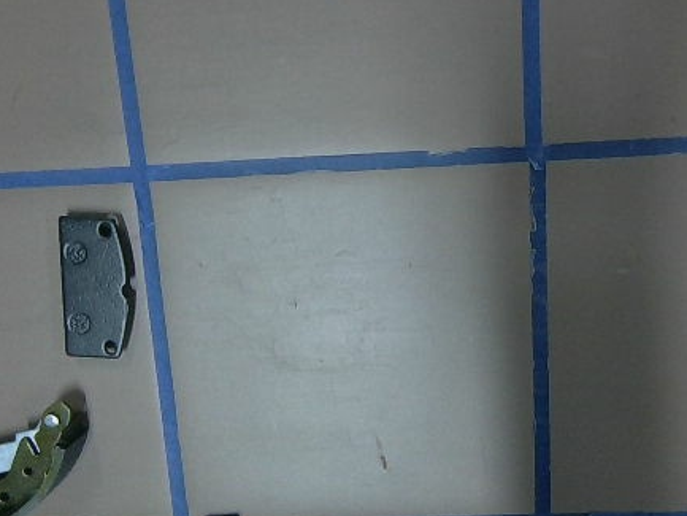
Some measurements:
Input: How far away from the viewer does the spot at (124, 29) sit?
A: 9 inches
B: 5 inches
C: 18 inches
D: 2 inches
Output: C
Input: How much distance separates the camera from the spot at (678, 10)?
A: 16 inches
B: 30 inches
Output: A
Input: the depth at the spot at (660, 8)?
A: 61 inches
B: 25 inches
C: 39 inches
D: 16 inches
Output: D
